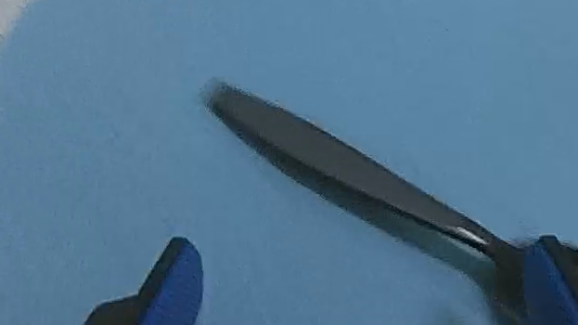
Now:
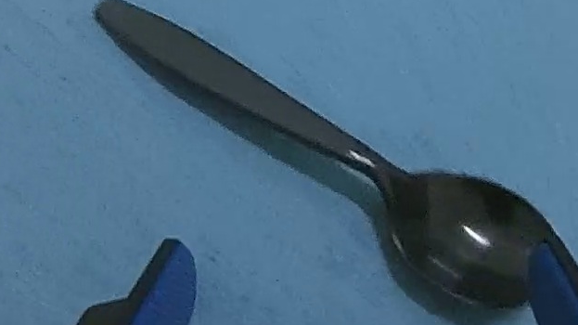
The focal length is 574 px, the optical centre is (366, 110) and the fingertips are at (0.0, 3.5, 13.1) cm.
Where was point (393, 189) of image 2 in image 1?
[502, 262]
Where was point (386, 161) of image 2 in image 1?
[495, 236]
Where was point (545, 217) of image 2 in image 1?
out of view
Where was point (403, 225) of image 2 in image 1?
[509, 294]
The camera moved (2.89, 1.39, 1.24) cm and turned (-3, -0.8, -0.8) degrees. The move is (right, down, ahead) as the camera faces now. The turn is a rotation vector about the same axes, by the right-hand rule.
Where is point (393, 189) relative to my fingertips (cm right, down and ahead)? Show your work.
In image 1: (502, 262)
Lens distortion: small
With the camera's turn undone = (502, 262) rotated by (3, 0.8, 0.8) degrees = (507, 233)
Shift in x = 507 − 393 = 114 px
Pixels from centre = 507 − 366 = 141 px
Depth = (focal length × move right − pixels from centre × move ahead) ÷ shift = (574 × 2.89 − 141 × 1.24) ÷ 114 = (1658.86 − 174.84) ÷ 114 = 1484.02 ÷ 114 = 13.0 cm
Right of the camera = (x − centre x) × depth ÷ focal length = (393 − 366) × 13.0 ÷ 574 = 0.6 cm
Down from the camera = (y − centre y) × depth ÷ focal length = (189 − 110) × 13.0 ÷ 574 = 1.8 cm
From the fingertips = (right, down, depth) − fingertips = (0.6, 1.8, 13.0) − (0.0, 3.5, 13.1) = (0.6, -1.7, -0.1) cm
Between the fingers? maybe
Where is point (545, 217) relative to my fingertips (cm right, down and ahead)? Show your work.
In image 1: out of view, so can't triangulate
Estimated depth ≈ 14.1 cm
Right of the camera ≈ 4.6 cm
Down from the camera ≈ 2.8 cm
From the fingertips = (right, down, depth) − fingertips = (4.6, 2.8, 14.1) − (0.0, 3.5, 13.1) = (4.6, -0.7, 1.0) cm
Between the fingers? maybe
